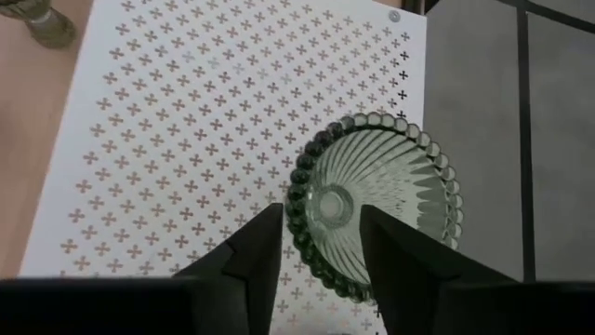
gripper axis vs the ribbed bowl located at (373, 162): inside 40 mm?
Yes.

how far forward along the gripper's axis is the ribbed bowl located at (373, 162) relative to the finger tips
It's 3.5 cm.

